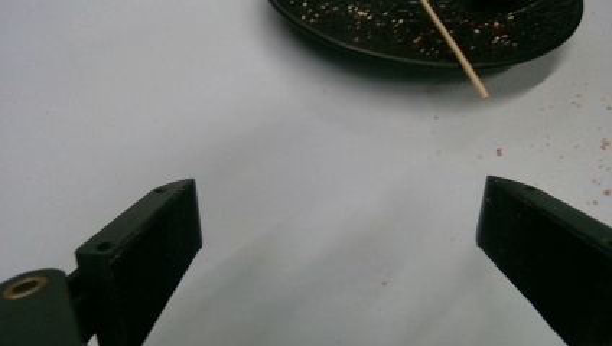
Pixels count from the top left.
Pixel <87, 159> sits fifteen centimetres from the camera.
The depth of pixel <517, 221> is eight centimetres.
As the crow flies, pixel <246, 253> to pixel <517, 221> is nine centimetres.
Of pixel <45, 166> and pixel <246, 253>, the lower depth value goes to pixel <246, 253>.
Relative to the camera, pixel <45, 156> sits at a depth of fifteen centimetres.
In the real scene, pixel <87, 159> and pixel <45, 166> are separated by two centimetres, point to point.
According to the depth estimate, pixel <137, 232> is six centimetres from the camera.
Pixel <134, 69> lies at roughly nineteen centimetres from the camera.
